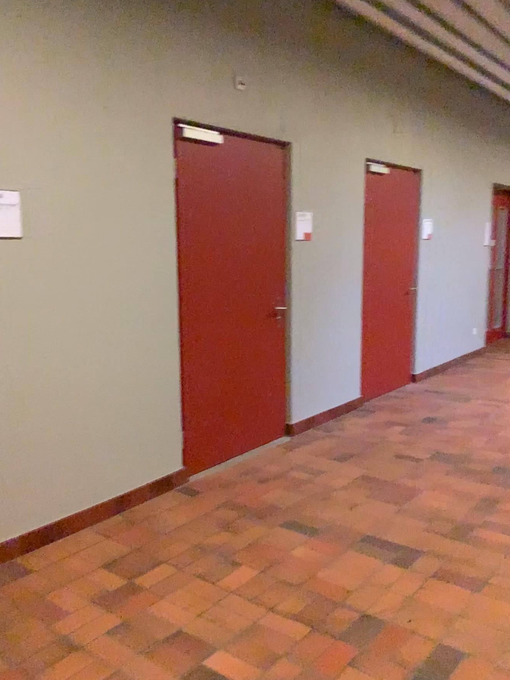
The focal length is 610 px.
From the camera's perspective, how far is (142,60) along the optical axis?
3.30 m

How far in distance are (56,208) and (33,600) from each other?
1760 millimetres

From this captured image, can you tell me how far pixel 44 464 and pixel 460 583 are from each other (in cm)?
200

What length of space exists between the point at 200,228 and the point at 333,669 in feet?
8.48

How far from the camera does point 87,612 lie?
96.2 inches

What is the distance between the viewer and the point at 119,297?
3.33 m

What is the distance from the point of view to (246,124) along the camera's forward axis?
405 centimetres

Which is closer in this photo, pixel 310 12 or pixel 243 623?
pixel 243 623

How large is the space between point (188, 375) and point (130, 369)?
50 cm

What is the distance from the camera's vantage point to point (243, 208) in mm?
4161

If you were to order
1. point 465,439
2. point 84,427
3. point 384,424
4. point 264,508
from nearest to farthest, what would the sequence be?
point 84,427
point 264,508
point 465,439
point 384,424

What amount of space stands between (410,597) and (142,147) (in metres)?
2.60

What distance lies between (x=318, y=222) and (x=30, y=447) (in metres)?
2.88

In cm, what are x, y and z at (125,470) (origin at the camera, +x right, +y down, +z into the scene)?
(-73, 74, 346)

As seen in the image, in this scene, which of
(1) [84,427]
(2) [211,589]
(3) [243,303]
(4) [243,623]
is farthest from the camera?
(3) [243,303]

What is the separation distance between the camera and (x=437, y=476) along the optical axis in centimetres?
383

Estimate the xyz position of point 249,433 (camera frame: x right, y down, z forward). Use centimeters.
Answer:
(-4, 67, 443)

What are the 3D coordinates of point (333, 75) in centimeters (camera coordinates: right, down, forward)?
(61, -208, 481)

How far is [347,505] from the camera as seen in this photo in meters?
3.44

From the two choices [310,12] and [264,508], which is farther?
[310,12]

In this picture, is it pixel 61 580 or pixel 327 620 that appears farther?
pixel 61 580

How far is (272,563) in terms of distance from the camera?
283cm

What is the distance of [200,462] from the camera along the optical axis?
3998 millimetres
